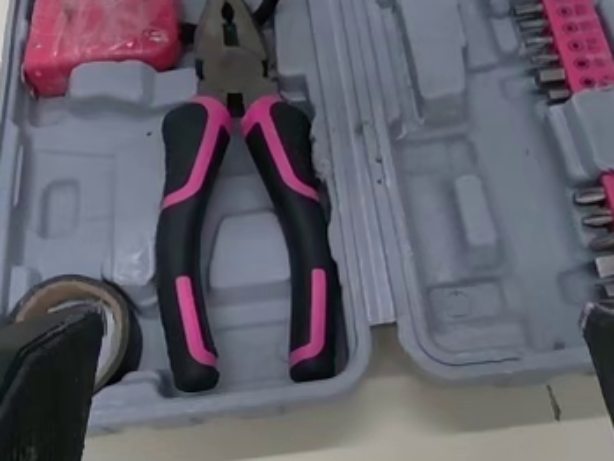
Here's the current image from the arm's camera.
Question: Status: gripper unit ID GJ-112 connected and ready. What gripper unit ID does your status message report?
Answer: GJ-112

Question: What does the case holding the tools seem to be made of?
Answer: Molded grey plastic

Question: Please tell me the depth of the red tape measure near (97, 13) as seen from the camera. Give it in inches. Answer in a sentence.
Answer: The red tape measure near (97, 13) sits about 10.3 inches away.

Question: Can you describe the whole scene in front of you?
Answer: An open grey tool case lies on a pale surface, with black and pink pliers in its left half. A pinkish-red object sits at the upper left and a roll of black tape at the lower left, while pink holders with metal bits are along the right side. Dark gripper fingers show at the left and right edges of the view.

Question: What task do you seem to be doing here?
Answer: I seem to be picking tools from, or putting them into, an open toolbox.

